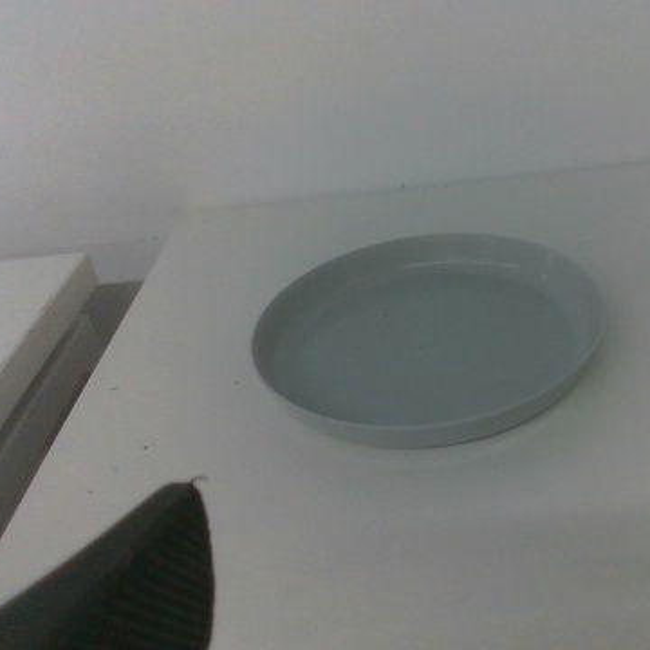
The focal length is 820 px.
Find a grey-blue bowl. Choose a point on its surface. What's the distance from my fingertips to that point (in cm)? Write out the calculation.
Where the fingertips would meet: pixel (459, 538), depth ≈ 11.9 cm
Grey-blue bowl: pixel (430, 338), depth ≈ 43.7 cm
Forward = object depth − fingertip depth = 43.7 − 11.9 = 31.8 cm
Right of the fingertips ≈ -0.5 cm
Down from the fingertips ≈ -2.4 cm
Total distance = √(forward² + right² + down²) = √(31.8² + (-0.5)² + (-2.4)²) = 31.9 cm
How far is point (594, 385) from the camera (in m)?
0.391
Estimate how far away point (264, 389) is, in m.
0.419
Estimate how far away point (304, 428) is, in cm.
38.9
